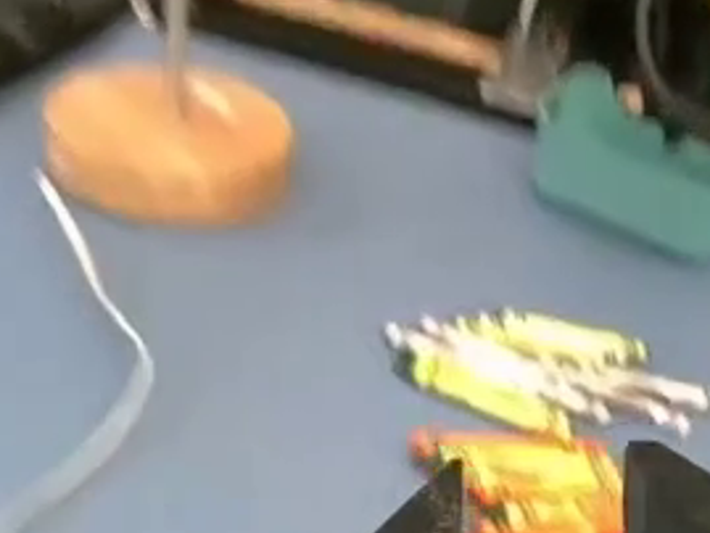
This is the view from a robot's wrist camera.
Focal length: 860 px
Of point (38, 32) and point (98, 207), which has the smaller depth?
Answer:
Point (98, 207)
Which of these two is further from the camera: point (91, 518), point (252, 302)?
Answer:
Point (252, 302)
Would you say point (244, 383) sits under 49cm away from the camera?
Answer:
Yes
What is the depth value of point (471, 180)? Measure in centimeters. No need to be exact.
Answer:
58cm
Judge whether point (442, 172) lies more than 80cm away from the camera.
Answer:
No
Point (471, 180) and point (442, 172): distance? Measure in centimeters. No need to be exact.
Answer:
2cm
